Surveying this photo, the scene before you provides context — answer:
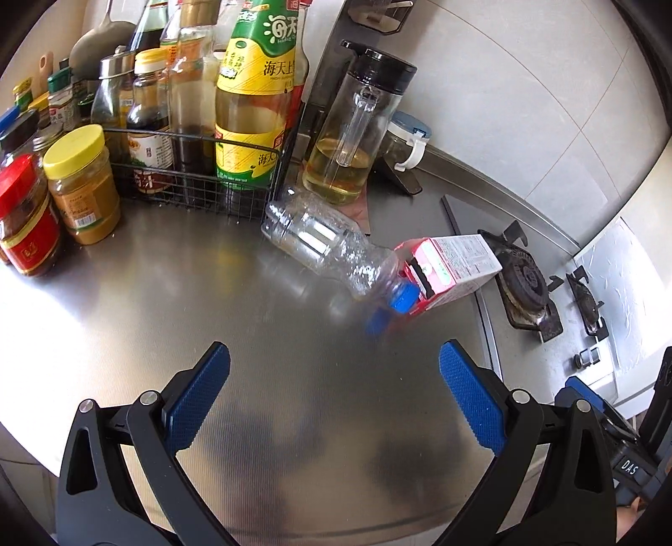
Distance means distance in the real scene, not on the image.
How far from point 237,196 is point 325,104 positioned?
0.29m

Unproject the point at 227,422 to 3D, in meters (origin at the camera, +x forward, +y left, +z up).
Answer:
(0.154, 0.080, -0.111)

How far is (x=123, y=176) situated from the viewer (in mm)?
197

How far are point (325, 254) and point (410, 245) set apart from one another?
9.3 cm

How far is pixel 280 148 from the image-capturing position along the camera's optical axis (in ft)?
0.73

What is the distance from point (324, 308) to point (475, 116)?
18.94 inches

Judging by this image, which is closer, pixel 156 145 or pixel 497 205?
pixel 156 145

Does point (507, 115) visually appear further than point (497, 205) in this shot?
No

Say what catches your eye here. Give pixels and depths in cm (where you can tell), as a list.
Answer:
- empty clear plastic bottle (331,248)
- steel counter (209,303): 20.2 cm
- red-and-white carton (454,269): 24.3 cm
- oil jug (348,139): 25.1 cm

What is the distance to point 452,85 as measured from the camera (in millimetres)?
355

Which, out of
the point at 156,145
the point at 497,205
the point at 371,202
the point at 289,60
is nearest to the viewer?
the point at 289,60

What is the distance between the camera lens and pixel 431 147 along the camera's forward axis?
47.0 centimetres

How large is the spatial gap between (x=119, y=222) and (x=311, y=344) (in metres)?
0.25

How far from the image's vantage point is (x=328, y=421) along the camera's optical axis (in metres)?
0.18

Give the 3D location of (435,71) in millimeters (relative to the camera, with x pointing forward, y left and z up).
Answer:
(336, -178, 358)

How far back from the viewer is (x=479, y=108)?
382 millimetres

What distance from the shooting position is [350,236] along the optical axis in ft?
0.74

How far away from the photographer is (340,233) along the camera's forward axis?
0.22m
